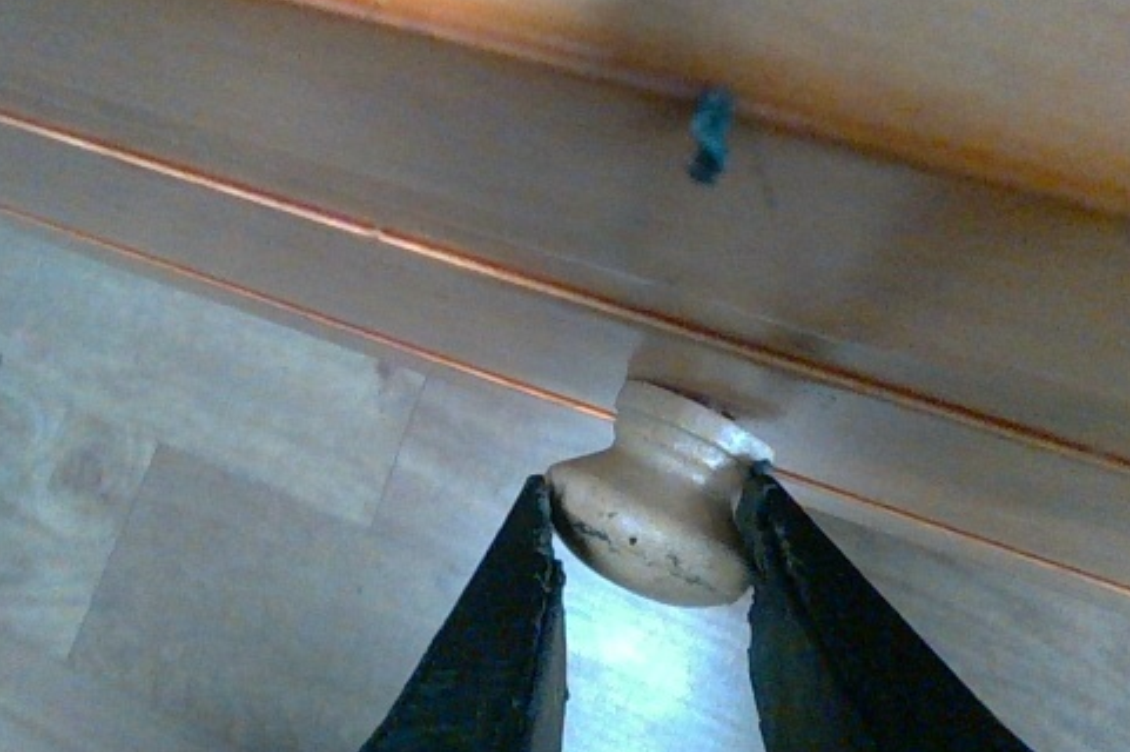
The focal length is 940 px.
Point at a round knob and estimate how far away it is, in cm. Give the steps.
Location: (656, 471)
Edges: (623, 585), (703, 405)
Apparent size = sqrt((703 - 623)^2 + (585 - 405)^2) = 197 px
Actual size ≈ 2.0 cm
Distance from the camera = focal length * actual size / apparent size = 940 * 2.0 / 197 = 9.5 cm
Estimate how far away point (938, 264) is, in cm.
6.2
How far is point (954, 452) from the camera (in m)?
0.087
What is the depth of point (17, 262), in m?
0.501
